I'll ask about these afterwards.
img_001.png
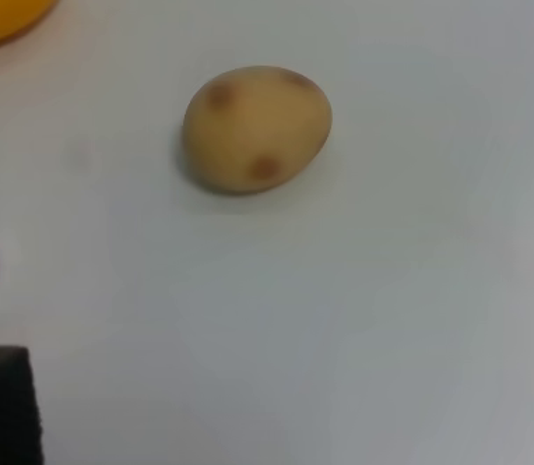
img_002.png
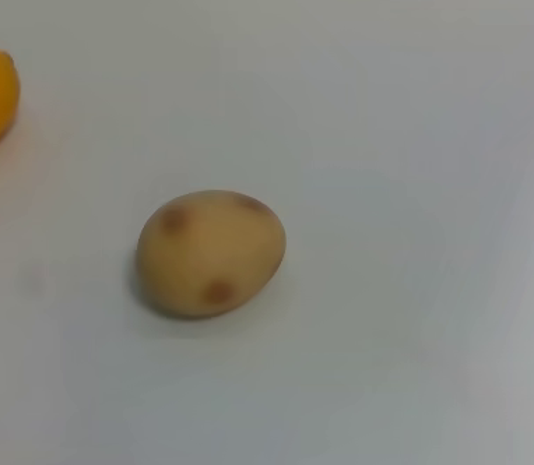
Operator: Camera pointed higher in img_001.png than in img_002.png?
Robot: no
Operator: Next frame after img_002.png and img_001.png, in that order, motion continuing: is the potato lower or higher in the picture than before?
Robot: higher
